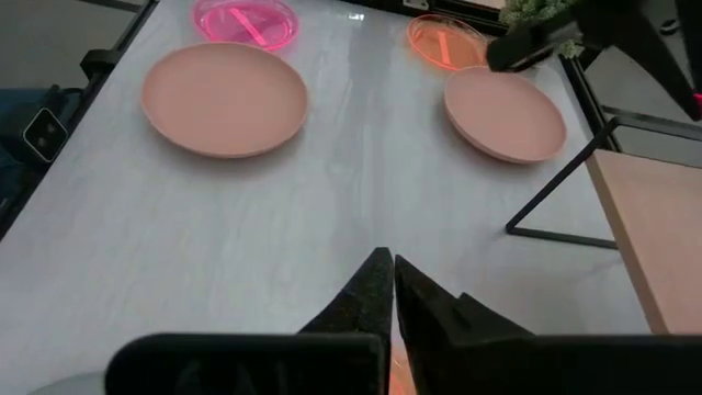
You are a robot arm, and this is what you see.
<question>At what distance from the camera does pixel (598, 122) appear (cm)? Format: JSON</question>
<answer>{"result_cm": 58.2}</answer>
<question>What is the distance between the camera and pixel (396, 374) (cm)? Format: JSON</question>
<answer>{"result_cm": 32.3}</answer>
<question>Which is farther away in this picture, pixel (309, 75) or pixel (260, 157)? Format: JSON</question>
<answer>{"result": "pixel (309, 75)"}</answer>
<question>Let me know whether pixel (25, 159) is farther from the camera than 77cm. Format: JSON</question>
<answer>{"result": false}</answer>
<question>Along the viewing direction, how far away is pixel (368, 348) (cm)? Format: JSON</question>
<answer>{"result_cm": 3.6}</answer>
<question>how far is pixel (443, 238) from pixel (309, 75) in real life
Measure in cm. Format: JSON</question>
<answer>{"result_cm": 29.9}</answer>
